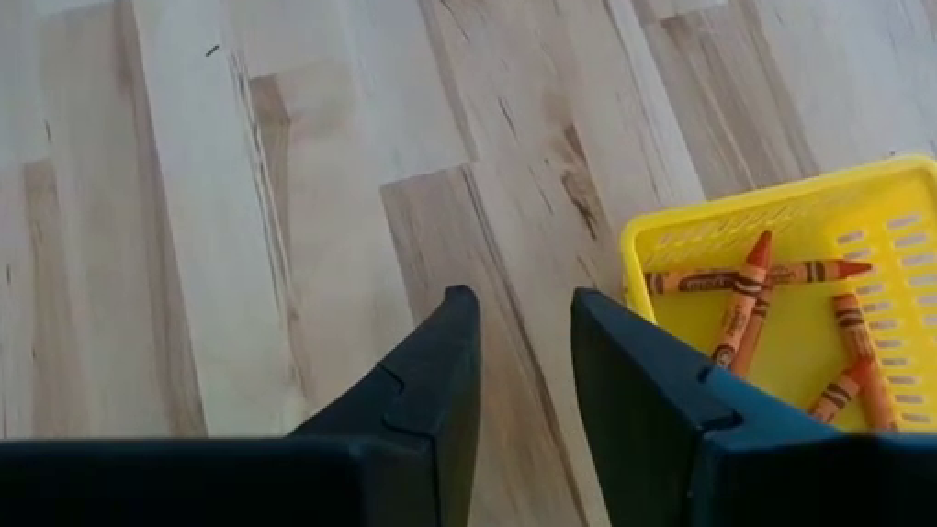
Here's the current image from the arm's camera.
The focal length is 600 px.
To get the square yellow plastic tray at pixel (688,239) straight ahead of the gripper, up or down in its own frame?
down
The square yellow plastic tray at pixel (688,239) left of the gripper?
nope
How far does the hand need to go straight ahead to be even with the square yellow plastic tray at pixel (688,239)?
97 mm
